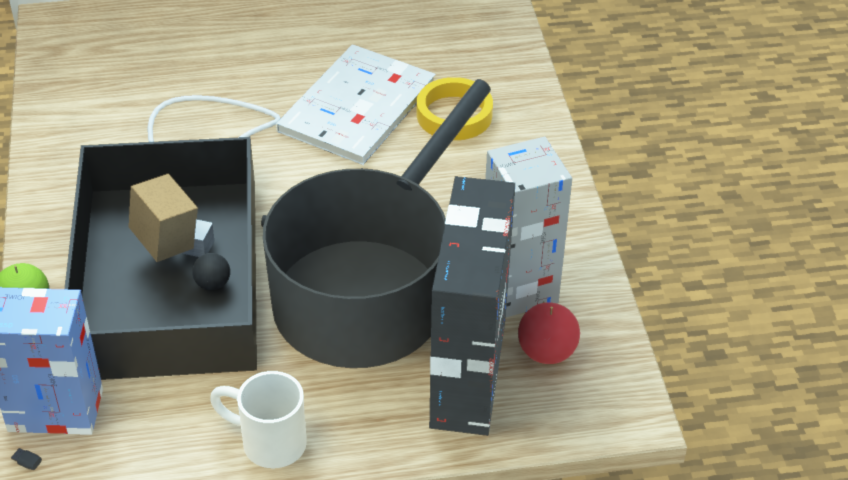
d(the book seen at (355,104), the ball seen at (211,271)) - 0.36 m
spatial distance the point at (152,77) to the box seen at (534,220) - 0.65 m
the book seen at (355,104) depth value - 1.89 m
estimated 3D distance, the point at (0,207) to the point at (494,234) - 1.67 m
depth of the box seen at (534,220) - 1.56 m
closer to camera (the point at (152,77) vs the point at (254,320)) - The point at (254,320)
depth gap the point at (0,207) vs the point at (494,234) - 1.41 m
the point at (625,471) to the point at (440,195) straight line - 0.83 m
